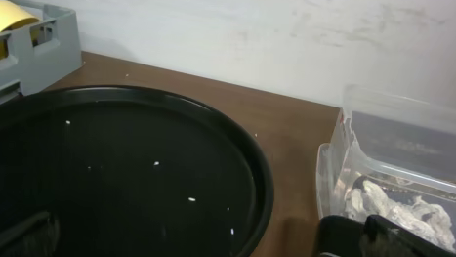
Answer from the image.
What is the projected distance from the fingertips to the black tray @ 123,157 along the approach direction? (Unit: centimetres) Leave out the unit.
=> 25.5
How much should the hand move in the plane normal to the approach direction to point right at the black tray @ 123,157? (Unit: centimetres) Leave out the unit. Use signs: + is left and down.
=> [+10.4, +13.7]
